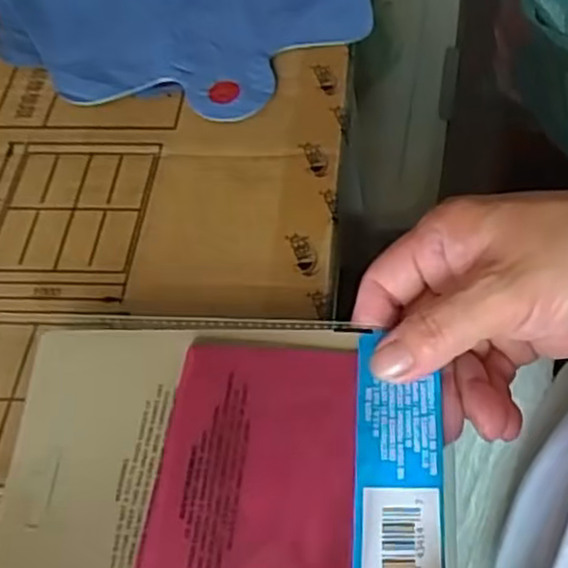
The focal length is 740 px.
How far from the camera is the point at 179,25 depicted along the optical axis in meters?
0.40

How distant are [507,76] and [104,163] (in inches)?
20.36

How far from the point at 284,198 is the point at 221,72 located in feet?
0.28

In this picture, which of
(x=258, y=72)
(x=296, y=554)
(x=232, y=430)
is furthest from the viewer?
(x=258, y=72)

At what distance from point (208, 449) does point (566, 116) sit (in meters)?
0.45

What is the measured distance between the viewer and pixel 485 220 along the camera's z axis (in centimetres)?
25.8

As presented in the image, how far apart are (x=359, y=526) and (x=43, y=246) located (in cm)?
18.5

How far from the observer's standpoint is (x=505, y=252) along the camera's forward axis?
24.7 centimetres

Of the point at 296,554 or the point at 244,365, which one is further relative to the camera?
the point at 244,365

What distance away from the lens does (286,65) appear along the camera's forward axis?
14.74 inches

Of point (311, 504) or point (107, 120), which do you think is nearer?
point (311, 504)

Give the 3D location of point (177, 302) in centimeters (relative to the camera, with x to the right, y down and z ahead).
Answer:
(-4.2, 0.7, 31.7)

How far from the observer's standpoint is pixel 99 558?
24.7 centimetres

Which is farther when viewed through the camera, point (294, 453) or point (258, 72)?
point (258, 72)

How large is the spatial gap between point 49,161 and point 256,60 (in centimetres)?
11.0

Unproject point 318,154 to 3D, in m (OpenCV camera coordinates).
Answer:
(0.017, -0.060, 0.342)

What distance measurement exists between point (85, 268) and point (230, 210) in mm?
65

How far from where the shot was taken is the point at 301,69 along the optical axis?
372 millimetres

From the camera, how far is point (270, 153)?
0.35m

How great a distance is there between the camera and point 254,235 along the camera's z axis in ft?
1.07

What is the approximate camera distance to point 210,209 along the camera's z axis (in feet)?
1.11

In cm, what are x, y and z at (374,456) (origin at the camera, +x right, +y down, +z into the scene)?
(3.2, 5.9, 25.4)

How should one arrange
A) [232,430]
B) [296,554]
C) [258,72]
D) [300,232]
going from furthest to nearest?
[258,72], [300,232], [232,430], [296,554]
